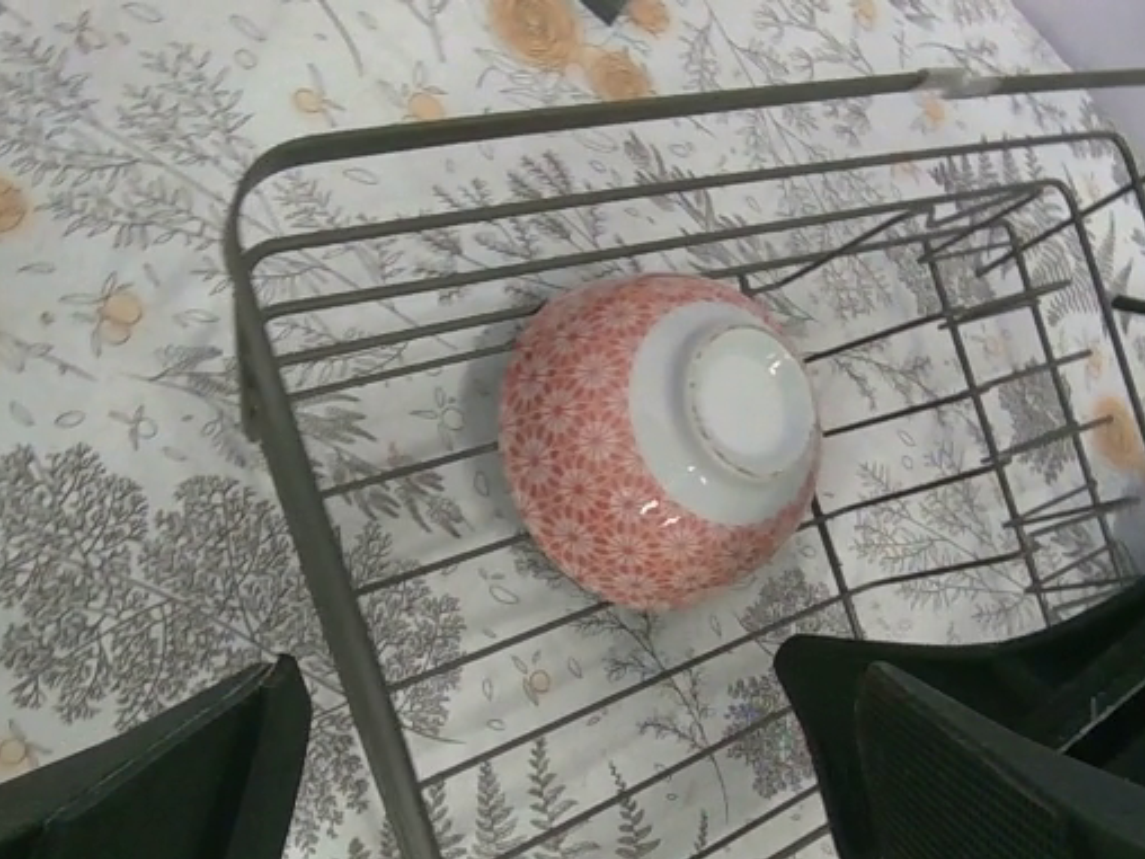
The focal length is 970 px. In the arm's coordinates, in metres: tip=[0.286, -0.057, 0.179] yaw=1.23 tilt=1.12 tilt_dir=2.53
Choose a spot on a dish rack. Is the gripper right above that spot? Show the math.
Dish rack: pixel (911, 242)
Where the gripper would land: (310, 698)
Gap right in the image: about 0.240 m
Gap up in the image: about 0.199 m
Image right, in the arm's axes = (cos(yaw), sin(yaw)) = (cos(1.23), sin(1.23)) = (0.334, 0.942)
Image up, in the arm's axes = (-sin(yaw), cos(yaw)) = (-0.942, 0.334)
Move = gap right * image right + gap up * image up = 0.240 * (0.334, 0.942) + 0.199 * (-0.942, 0.334) = (-0.107, 0.293) m
Goal = tip + move = (0.286, -0.057) + (-0.107, 0.293) = (0.179, 0.236) m
Distance to move = sqrt((-0.107)^2 + 0.293^2) = 0.312 m
Lined up (within 0.02 m)? 0.312 >= 0.02, so no
